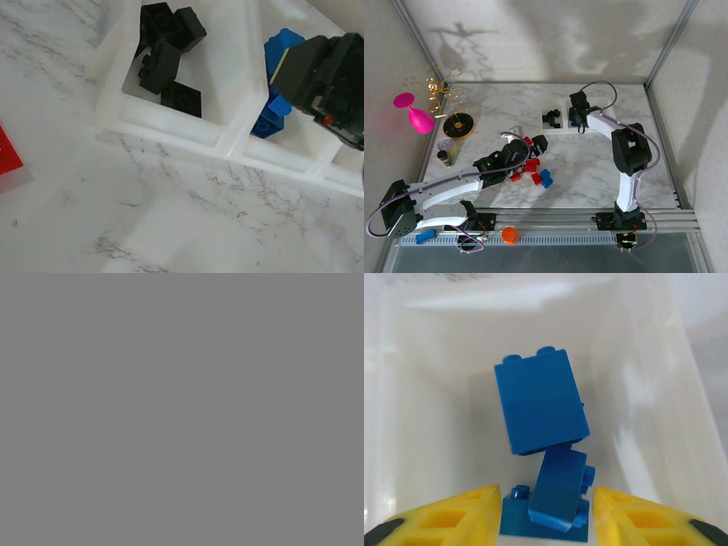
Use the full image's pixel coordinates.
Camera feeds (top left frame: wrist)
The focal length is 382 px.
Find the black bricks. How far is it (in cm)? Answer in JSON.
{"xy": [165, 55], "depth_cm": 32.4}
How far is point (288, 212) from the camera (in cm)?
42.1
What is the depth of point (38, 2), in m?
0.300
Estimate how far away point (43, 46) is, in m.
0.292
